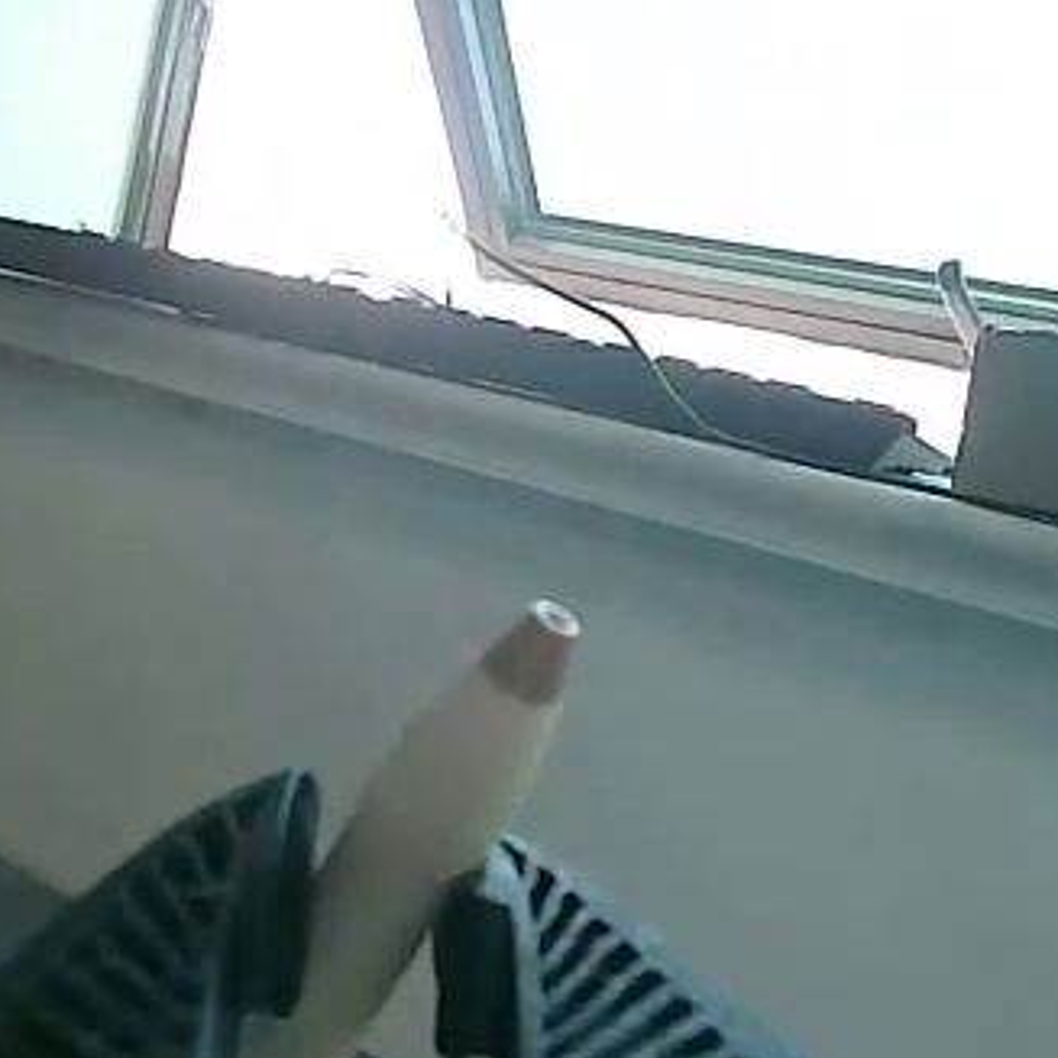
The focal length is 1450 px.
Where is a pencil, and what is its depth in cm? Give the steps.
Location: (435, 768)
Opposite edges: (321, 864), (429, 936)
Size in the image = sqrt((429 - 321)^2 + (936 - 864)^2) = 130 px
Real size ≈ 1.1 cm
Depth = focal length * real size / size in the image = 1450 * 1.1 / 130 = 12.3 cm
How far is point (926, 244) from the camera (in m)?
0.813
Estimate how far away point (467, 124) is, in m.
0.995
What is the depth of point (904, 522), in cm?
45.1
